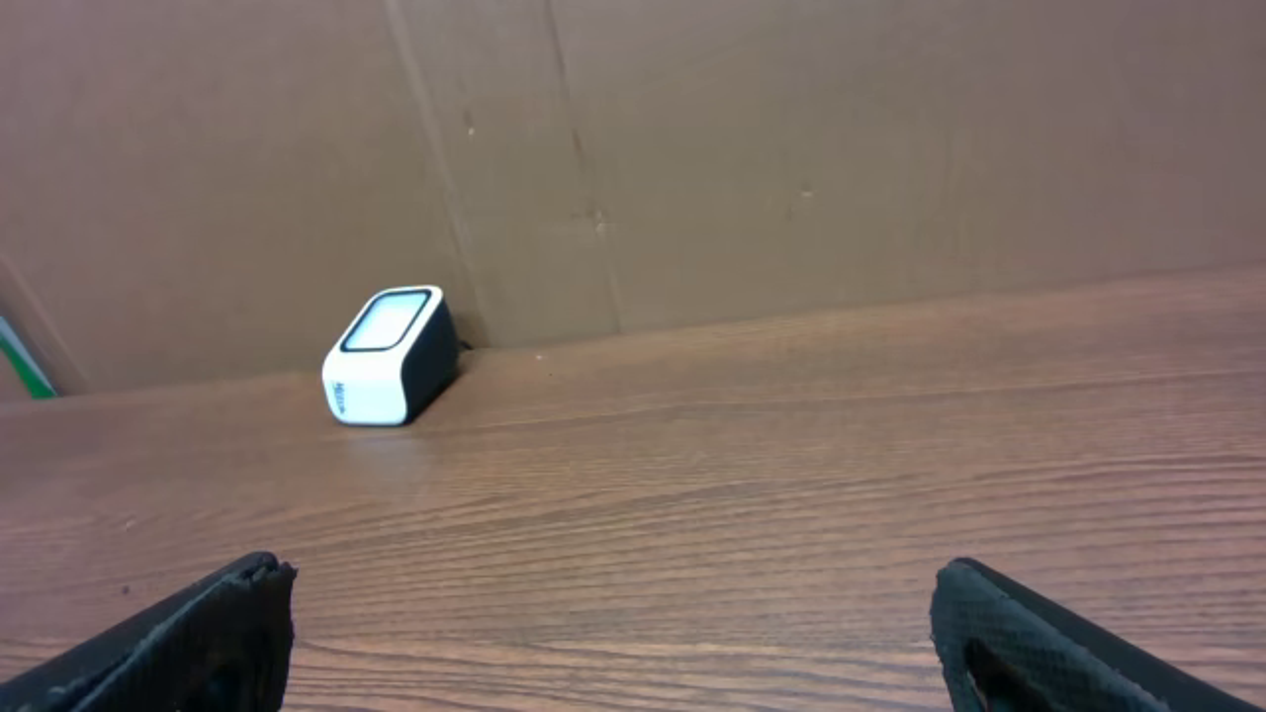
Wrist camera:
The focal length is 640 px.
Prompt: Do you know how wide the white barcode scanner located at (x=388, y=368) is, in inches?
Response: It's about 4.5in across.

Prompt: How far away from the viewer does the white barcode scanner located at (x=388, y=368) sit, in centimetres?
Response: 55.2cm, roughly.

